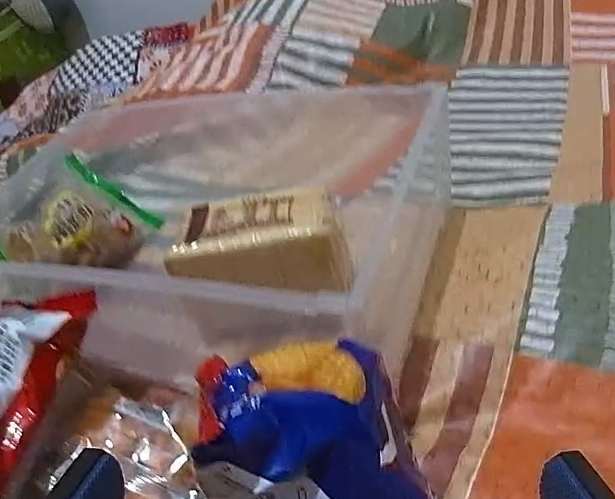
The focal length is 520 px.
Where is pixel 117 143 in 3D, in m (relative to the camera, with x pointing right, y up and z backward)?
(-0.139, 0.081, -0.366)

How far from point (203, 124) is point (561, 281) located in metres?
0.232

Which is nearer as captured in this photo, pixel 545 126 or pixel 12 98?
pixel 545 126

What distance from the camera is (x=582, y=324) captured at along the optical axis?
202mm

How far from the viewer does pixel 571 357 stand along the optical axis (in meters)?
0.196

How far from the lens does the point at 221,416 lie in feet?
0.380

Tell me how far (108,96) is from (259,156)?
80.3 centimetres

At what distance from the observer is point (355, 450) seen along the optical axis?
12.1 cm

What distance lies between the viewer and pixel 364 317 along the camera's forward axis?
15.4 centimetres

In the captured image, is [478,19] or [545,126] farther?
[478,19]

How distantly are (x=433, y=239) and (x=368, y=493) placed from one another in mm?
158

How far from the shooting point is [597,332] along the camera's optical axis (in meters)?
0.197

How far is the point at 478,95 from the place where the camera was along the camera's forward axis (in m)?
0.485

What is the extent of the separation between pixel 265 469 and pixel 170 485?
0.220 feet

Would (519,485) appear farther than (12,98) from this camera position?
No

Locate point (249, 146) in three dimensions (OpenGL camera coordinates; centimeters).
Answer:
(-3.7, 6.6, -33.1)

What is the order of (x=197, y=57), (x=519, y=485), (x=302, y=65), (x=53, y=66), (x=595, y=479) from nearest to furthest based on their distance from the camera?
(x=595, y=479), (x=519, y=485), (x=302, y=65), (x=197, y=57), (x=53, y=66)

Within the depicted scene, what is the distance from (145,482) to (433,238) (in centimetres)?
17.5

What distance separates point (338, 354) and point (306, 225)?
0.248 feet

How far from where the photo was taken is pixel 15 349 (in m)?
0.179

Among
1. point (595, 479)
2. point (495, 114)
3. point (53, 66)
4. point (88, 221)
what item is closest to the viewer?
point (595, 479)

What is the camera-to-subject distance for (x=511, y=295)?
0.224 metres

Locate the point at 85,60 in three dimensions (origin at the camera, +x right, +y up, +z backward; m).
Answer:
(-0.484, 0.425, -1.028)
